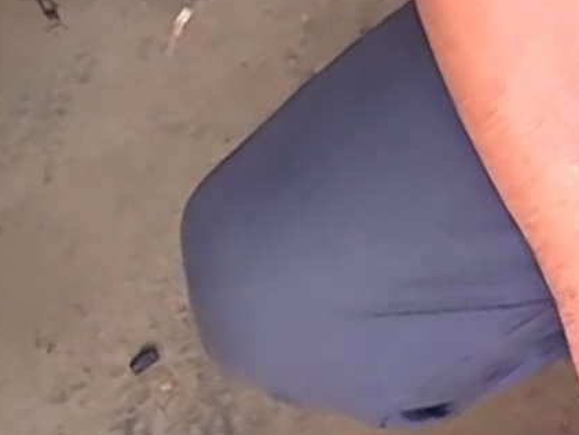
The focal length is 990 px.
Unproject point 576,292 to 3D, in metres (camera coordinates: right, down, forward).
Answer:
(0.101, 0.026, 0.346)

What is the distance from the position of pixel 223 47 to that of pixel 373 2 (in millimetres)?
160

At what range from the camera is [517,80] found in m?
0.34

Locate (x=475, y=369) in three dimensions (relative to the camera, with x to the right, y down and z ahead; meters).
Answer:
(0.083, 0.067, 0.442)

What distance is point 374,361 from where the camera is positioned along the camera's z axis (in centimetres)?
43.4

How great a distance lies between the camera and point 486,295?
42.8 cm

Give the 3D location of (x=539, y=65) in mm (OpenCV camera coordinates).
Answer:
(85, -51, 331)

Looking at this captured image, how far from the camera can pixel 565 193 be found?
33.3cm

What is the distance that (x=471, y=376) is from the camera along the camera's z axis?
0.44 meters

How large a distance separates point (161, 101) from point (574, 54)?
57.4cm

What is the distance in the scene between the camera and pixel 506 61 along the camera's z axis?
336 mm

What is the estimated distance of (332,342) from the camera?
16.96 inches

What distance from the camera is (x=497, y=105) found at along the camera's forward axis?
0.34 meters

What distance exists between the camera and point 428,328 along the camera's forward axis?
1.416ft
